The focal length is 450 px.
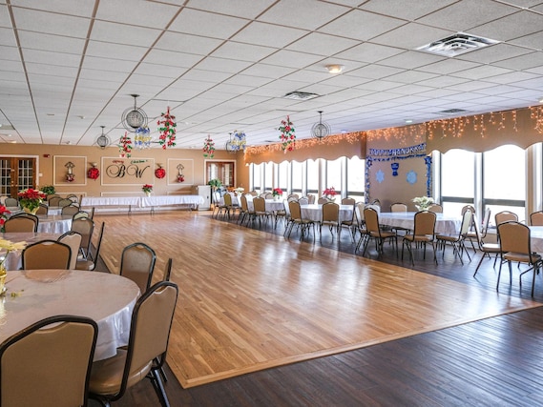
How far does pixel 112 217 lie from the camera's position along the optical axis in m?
16.0

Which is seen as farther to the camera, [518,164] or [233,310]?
[518,164]

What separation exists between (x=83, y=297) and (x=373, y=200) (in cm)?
1040

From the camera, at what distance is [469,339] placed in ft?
13.1

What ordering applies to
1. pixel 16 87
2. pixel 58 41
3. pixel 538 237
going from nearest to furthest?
pixel 58 41
pixel 538 237
pixel 16 87

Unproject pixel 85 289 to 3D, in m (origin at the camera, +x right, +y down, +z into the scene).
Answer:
(-1.22, 0.56, 2.91)

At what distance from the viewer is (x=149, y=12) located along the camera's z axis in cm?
374

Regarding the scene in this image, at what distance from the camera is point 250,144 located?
58.0 feet

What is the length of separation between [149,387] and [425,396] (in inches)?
74.4

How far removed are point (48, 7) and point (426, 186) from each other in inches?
359

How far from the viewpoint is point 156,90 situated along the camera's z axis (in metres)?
6.90

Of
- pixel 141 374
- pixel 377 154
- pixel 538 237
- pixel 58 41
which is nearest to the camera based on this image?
pixel 141 374

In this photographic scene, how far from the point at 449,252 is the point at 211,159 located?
550 inches

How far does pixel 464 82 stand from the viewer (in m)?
6.27

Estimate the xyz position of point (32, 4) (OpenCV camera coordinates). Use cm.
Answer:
(-190, -159, 353)

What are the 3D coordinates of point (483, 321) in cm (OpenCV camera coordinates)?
(213, 119, 449)

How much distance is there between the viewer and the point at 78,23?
13.0ft

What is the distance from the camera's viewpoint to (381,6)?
358 cm

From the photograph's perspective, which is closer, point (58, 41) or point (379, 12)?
point (379, 12)

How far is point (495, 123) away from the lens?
8972 millimetres

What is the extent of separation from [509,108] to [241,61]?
578cm

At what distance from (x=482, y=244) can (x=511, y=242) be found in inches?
52.2

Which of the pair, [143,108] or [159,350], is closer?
[159,350]
